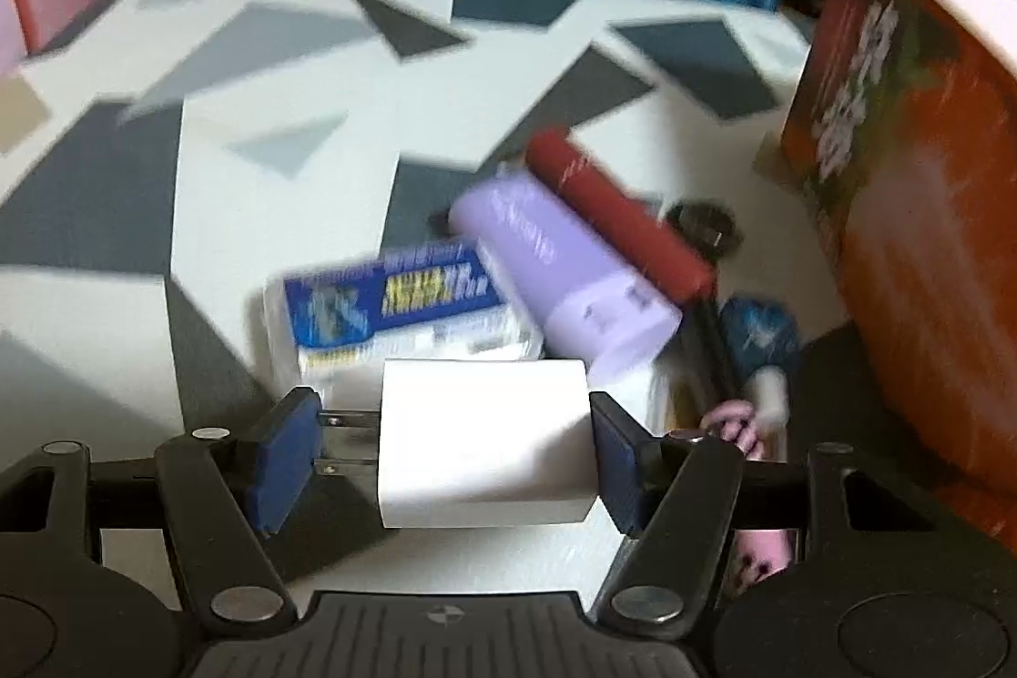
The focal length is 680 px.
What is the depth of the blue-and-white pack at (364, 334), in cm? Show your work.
True size ≈ 7.8 cm
Edges: (272, 357), (514, 297)
Size in pixels = √((514 − 272)² + (357 − 297)²) = 249 px
Distance from the camera = focal length × true size ÷ size in pixels = 680 × 7.8 ÷ 249 = 21.3 cm
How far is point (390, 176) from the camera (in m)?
0.305
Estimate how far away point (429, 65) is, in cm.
38.3
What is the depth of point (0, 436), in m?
0.191
